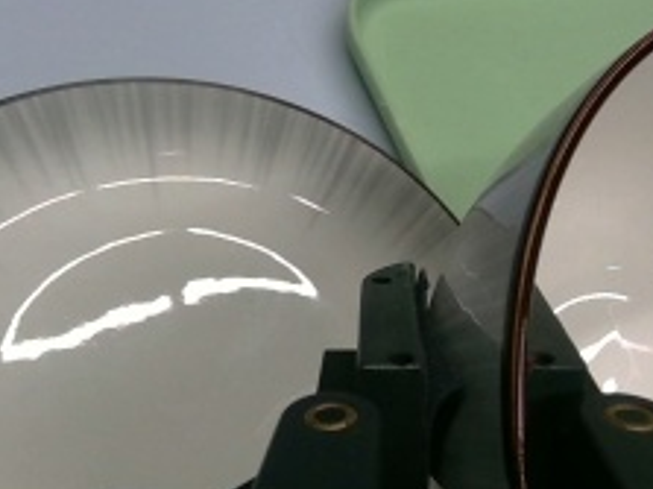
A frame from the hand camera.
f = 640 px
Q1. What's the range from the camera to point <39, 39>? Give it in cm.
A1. approximately 21.4 cm

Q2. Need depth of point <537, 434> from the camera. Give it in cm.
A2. approximately 7.4 cm

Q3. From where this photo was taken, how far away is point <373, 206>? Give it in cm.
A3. approximately 19.7 cm

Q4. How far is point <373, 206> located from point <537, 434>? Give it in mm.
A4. approximately 128 mm

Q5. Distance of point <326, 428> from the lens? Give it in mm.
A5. approximately 71 mm

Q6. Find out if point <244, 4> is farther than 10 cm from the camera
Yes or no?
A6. yes

